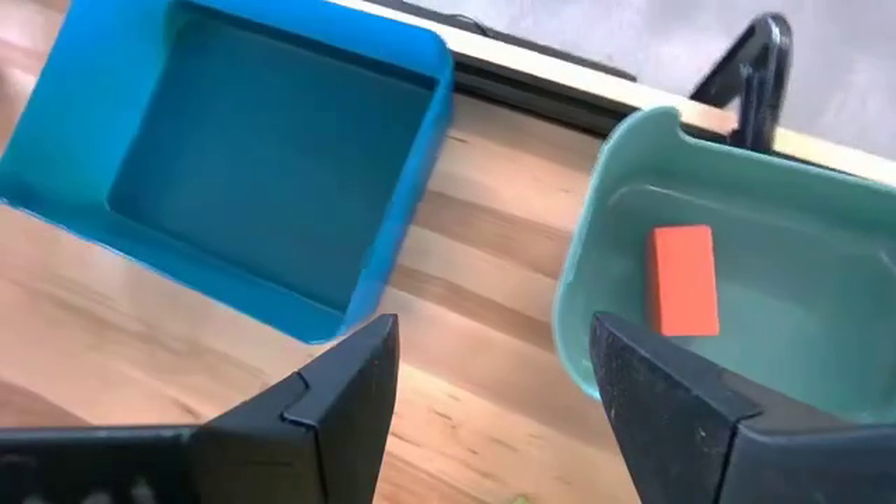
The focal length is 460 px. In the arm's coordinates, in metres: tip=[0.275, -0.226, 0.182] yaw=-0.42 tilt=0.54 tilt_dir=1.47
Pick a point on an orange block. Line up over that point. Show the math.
Orange block: at (682, 301)
Where the gripper would land: (526, 325)
Gap right in the picture ≈ 0.087 m
Gap up in the picture ≈ 0.013 m
Picture right, in the arm's axes = (cos(yaw), sin(yaw)) = (cos(-0.42), sin(-0.42)) = (0.913, -0.408)
Picture up, in the arm's axes = (-sin(yaw), cos(yaw)) = (0.408, 0.913)
Move = gap right · picture right + gap up · picture up = 0.087 · (0.913, -0.408) + 0.013 · (0.408, 0.913) = (0.085, -0.024) m
Goal = tip + move = (0.275, -0.226) + (0.085, -0.024) = (0.360, -0.250) m
Length of the move = √(0.085² + (-0.024)²) = 0.088 m
Lined up before moving (within 0.02 m)? 0.088 ≥ 0.02, so no
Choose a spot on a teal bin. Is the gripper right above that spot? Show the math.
Teal bin: at (801, 219)
Where the gripper would land: (526, 325)
Gap right in the picture ≈ 0.169 m
Gap up in the picture ≈ 0.063 m
Picture right, in the arm's axes = (cos(yaw), sin(yaw)) = (cos(-0.42), sin(-0.42)) = (0.913, -0.408)
Picture up, in the arm's axes = (-sin(yaw), cos(yaw)) = (0.408, 0.913)
Move = gap right · picture right + gap up · picture up = 0.169 · (0.913, -0.408) + 0.063 · (0.408, 0.913) = (0.180, -0.011) m
Goal = tip + move = (0.275, -0.226) + (0.180, -0.011) = (0.455, -0.237) m
Length of the move = √(0.180² + (-0.011)²) = 0.180 m
Lined up (within 0.02 m)? 0.180 ≥ 0.02, so no
